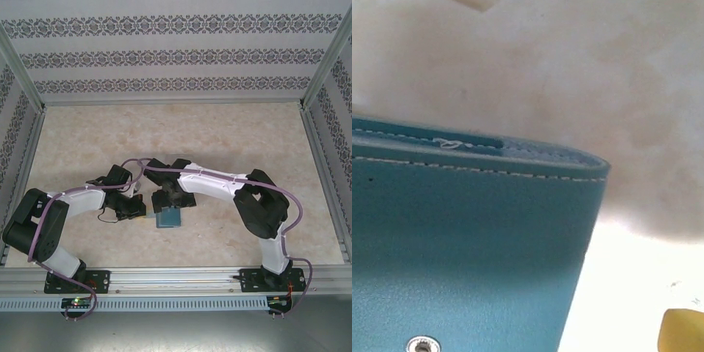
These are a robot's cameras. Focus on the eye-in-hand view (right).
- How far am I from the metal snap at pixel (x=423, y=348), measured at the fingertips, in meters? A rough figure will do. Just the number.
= 0.02
